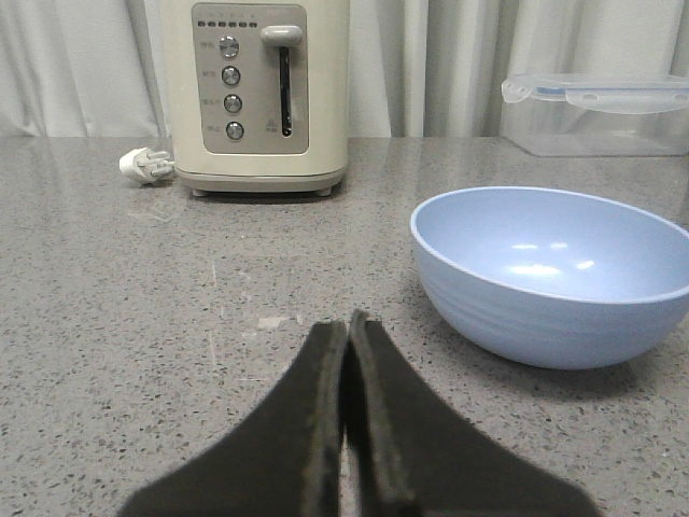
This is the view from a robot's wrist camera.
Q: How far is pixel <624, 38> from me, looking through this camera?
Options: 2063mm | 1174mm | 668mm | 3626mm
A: 668mm
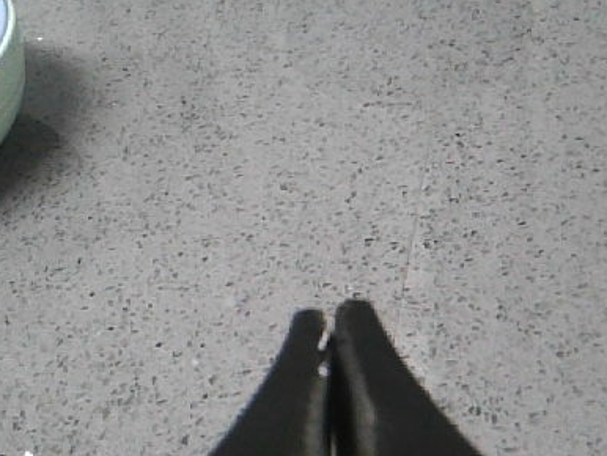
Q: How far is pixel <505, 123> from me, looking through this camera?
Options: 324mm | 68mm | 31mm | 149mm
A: 324mm
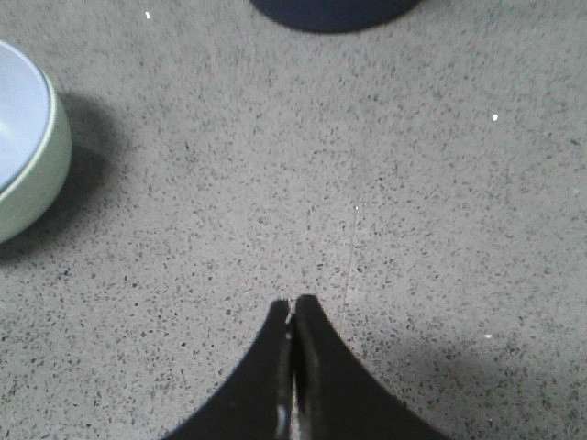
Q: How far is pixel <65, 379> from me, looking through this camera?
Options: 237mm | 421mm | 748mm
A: 237mm
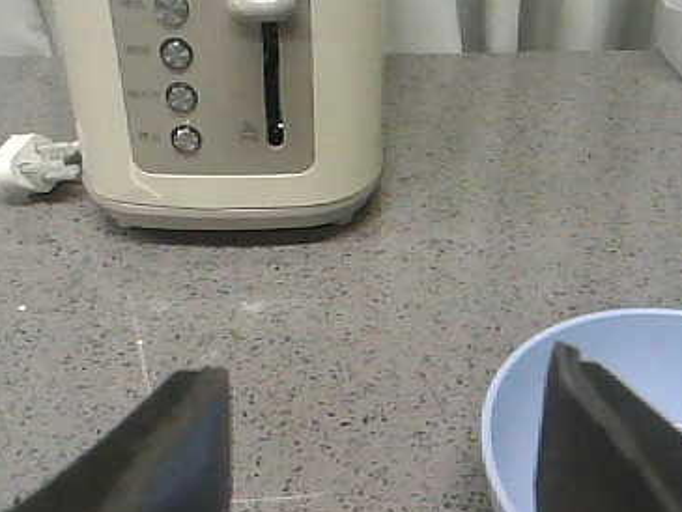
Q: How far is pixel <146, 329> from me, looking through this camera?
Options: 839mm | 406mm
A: 406mm
